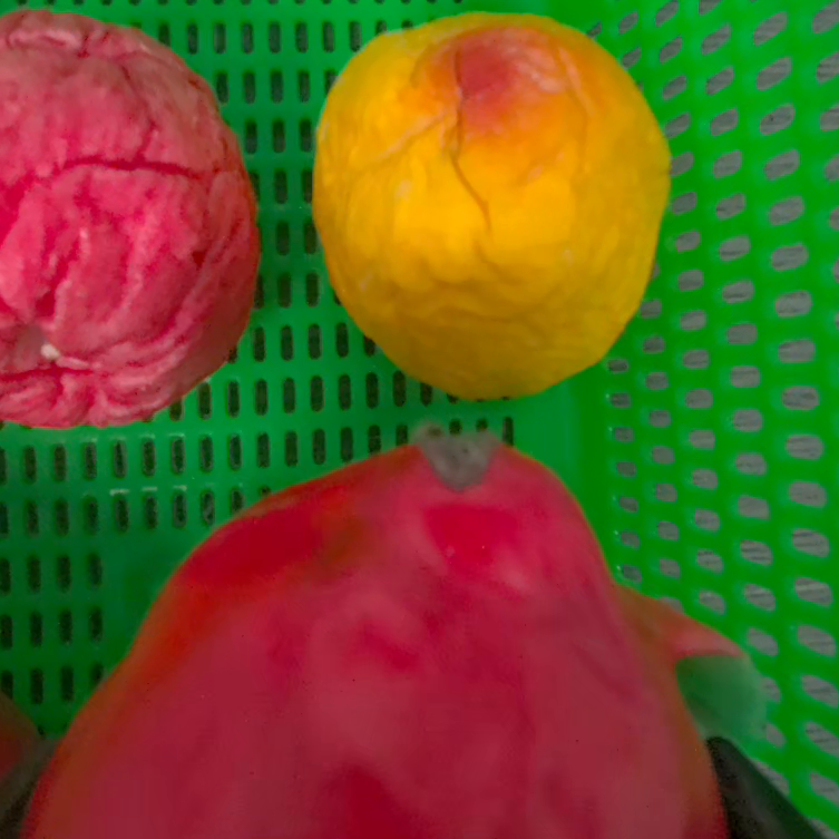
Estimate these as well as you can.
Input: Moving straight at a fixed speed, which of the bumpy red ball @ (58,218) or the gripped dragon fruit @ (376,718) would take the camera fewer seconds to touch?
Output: the gripped dragon fruit
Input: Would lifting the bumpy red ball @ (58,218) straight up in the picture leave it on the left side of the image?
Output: yes
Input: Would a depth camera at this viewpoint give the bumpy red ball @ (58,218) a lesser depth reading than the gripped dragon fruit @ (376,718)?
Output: no
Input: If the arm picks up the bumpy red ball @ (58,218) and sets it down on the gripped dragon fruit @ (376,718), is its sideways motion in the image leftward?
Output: no
